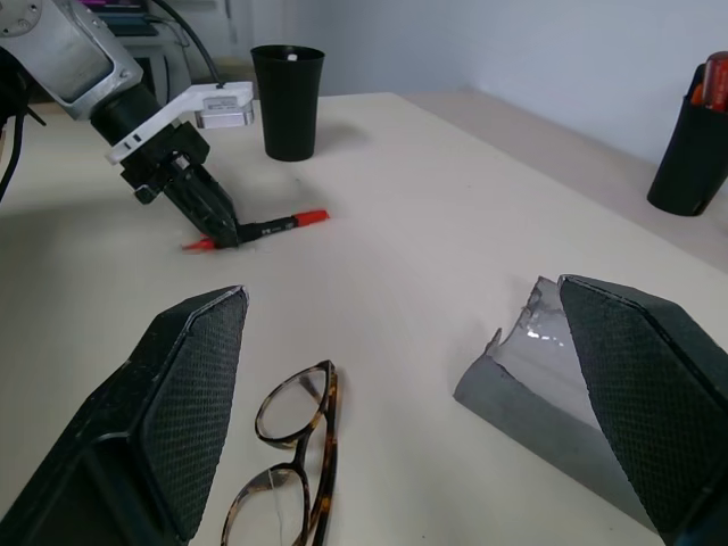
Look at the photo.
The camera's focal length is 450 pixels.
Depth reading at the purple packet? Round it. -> No purple packet in this image
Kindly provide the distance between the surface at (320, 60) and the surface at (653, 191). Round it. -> 16 inches
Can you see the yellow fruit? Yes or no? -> No
